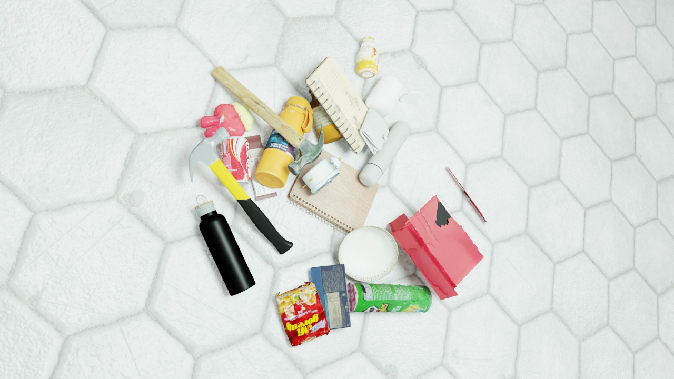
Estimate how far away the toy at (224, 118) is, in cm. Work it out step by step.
Opposite edges: (200, 122), (253, 118)
Real size across the view ≈ 12.6 cm
Apparent size = √((253 - 200)² + (122 - 118)²) = 53 px
Focal length ≈ 480 px
Distance from the camera = focal length · real size / apparent size = 480 · 12.6 / 53 = 114.1 cm
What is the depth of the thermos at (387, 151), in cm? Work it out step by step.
Opposite edges: (407, 123), (363, 184)
Real size across the view ≈ 20.2 cm
Apparent size = √((407 - 363)² + (184 - 123)²) = 75 px
Distance from the camera = focal length · real size / apparent size = 480 · 20.2 / 75 = 129.3 cm
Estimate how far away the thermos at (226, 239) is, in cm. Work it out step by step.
Opposite edges: (198, 195), (243, 291)
Real size across the view ≈ 23.4 cm
Apparent size = √((243 - 198)² + (291 - 195)²) = 106 px
Distance from the camera = focal length · real size / apparent size = 480 · 23.4 / 106 = 106.0 cm
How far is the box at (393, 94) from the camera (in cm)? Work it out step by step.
Opposite edges: (378, 79), (415, 102)
Real size across the view ≈ 11.9 cm
Apparent size = √((415 - 378)² + (102 - 79)²) = 44 px
Distance from the camera = focal length · real size / apparent size = 480 · 11.9 / 44 = 129.8 cm
